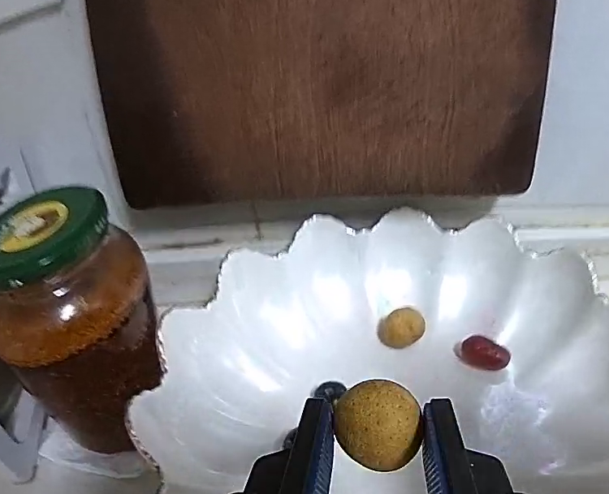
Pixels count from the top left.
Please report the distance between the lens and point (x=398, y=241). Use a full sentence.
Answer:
By my estimate, point (x=398, y=241) is 34.1 cm from the camera.
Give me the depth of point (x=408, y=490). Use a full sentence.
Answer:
Point (x=408, y=490) sits 23.8 cm from the camera.
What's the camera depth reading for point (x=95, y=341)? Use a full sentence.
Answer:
From the viewpoint of this photo, point (x=95, y=341) is 22.8 cm away.
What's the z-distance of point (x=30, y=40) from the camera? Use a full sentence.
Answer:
Point (x=30, y=40) has a depth from the camera of 28.4 cm.
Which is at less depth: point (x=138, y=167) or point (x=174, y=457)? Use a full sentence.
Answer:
Looking at point (x=138, y=167) and point (x=174, y=457), what sits nearer the lens is point (x=174, y=457).
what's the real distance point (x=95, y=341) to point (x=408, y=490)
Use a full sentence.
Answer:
A straight line from point (x=95, y=341) to point (x=408, y=490) would be 17.8 cm long.
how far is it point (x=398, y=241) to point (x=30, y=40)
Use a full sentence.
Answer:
The 3D distance between point (x=398, y=241) and point (x=30, y=40) comes to 29.5 cm.
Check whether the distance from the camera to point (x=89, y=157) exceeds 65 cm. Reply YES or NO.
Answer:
NO
